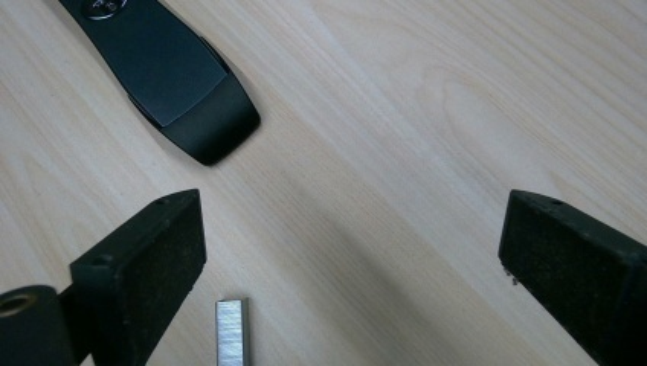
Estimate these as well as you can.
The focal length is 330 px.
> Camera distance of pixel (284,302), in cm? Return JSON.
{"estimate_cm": 15.9}
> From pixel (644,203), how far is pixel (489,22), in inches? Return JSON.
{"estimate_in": 4.7}
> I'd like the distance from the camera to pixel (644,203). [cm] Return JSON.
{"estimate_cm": 16.0}
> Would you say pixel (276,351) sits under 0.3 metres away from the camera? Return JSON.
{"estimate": true}
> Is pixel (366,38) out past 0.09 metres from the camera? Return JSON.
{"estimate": true}
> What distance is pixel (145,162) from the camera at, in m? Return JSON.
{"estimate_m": 0.177}
